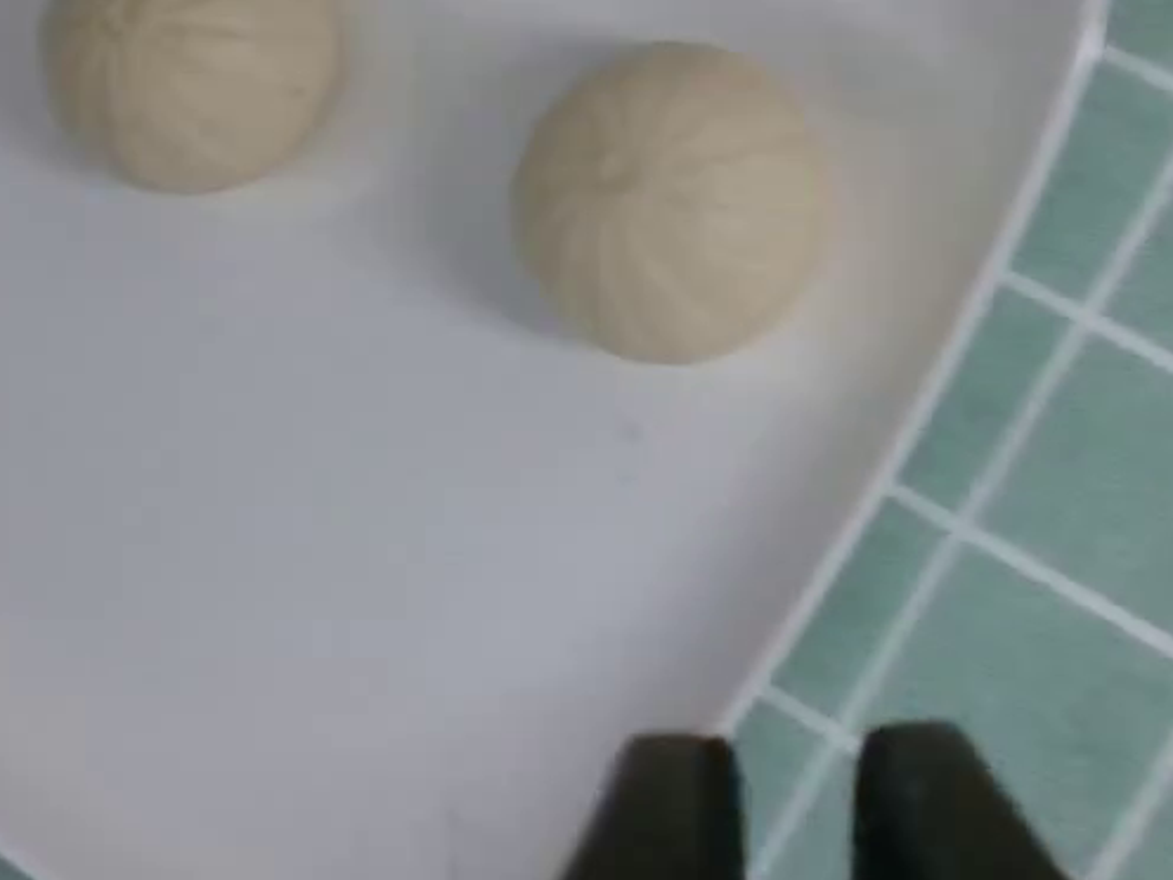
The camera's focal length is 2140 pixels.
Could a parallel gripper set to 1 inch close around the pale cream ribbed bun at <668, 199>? No
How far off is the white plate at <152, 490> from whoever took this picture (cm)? 40.5 centimetres
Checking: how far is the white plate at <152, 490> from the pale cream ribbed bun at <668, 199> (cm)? 12.5 centimetres
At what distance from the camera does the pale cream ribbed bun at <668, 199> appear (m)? 0.346 metres
